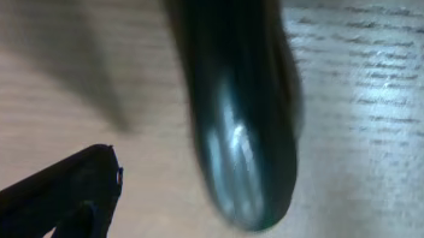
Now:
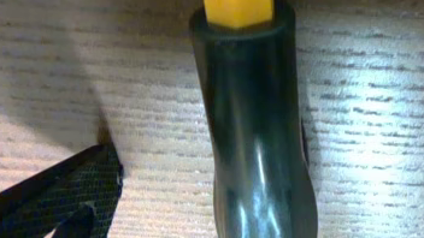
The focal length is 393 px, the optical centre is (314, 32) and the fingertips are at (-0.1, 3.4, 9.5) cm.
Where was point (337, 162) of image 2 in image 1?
[321, 95]
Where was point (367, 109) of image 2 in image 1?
[350, 36]
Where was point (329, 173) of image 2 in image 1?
[313, 106]
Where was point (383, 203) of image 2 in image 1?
[371, 140]
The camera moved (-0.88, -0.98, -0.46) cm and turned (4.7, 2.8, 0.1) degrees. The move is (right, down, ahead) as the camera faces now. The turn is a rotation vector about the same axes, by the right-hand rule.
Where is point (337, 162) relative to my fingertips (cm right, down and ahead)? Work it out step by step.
Same point in image 1: (321, 95)
Lens distortion: small
Without the rotation = (321, 95) rotated by (-4.7, -2.8, -0.1) degrees = (302, 129)
Shift in x = 302 - 337 = -35 px
Pixels from centre = 302 - 314 = -12 px
Depth = (focal length * move right - pixels from centre * move ahead) / shift = (393 * (-0.88) - (-12) * (-0.46)) / (-35) = (-345.84 - 5.52) / (-35) = -351.36 / (-35) = 10.0 cm
Right of the camera = (x - centre x) * depth / focal length = (337 - 314) * 10.0 / 393 = 0.6 cm
Down from the camera = (y - centre y) * depth / focal length = (162 - 32) * 10.0 / 393 = 3.3 cm
From the fingertips = (right, down, depth) - fingertips = (0.6, 3.3, 10.0) - (-0.1, 3.4, 9.5) = (0.7, -0.1, 0.5) cm
If I closed now, would that point be between the fingertips? maybe
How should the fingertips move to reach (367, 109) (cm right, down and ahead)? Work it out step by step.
Same point in image 1: (350, 36)
Lens distortion: small
Without the rotation = (350, 36) rotated by (-4.7, -2.8, -0.1) degrees = (331, 68)
Shift in y = 68 - 109 = -41 px
Pixels from centre = 68 - 32 = 36 px
Depth = (focal length * move down - pixels from centre * move ahead) / shift = (393 * (-0.98) - 36 * (-0.46)) / (-41) = (-385.14 - (-16.56)) / (-41) = -368.58 / (-41) = 9.0 cm
Right of the camera = (x - centre x) * depth / focal length = (367 - 314) * 9.0 / 393 = 1.2 cm
Down from the camera = (y - centre y) * depth / focal length = (109 - 32) * 9.0 / 393 = 1.8 cm
From the fingertips = (right, down, depth) - fingertips = (1.2, 1.8, 9.0) - (-0.1, 3.4, 9.5) = (1.3, -1.6, -0.5) cm
If I closed now, would that point be between the fingertips? maybe
